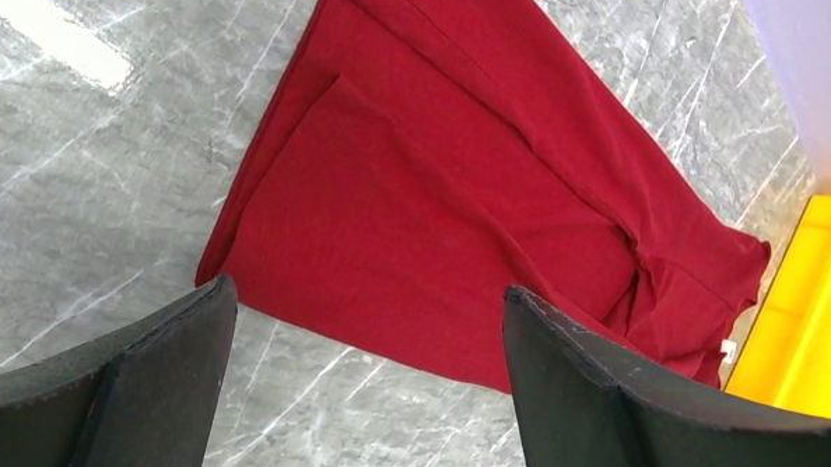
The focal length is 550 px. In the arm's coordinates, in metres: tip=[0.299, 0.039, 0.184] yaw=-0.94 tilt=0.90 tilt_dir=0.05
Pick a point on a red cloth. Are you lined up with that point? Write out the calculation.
Red cloth: at (439, 160)
Going straight down, the gripper lands at: (195, 215)
Error right in the picture ≈ 0.160 m
Error up in the picture ≈ 0.026 m
Picture right, in the arm's axes = (cos(yaw), sin(yaw)) = (cos(-0.94), sin(-0.94)) = (0.590, -0.808)
Picture up, in the arm's axes = (-sin(yaw), cos(yaw)) = (0.808, 0.590)
Move = error right * picture right + error up * picture up = 0.160 * (0.590, -0.808) + 0.026 * (0.808, 0.590) = (0.115, -0.114) m
Goal = tip + move = (0.299, 0.039) + (0.115, -0.114) = (0.414, -0.075) m
Length of the move = sqrt(0.115^2 + (-0.114)^2) = 0.162 m
Lined up (within 0.02 m)? 0.162 >= 0.02, so no
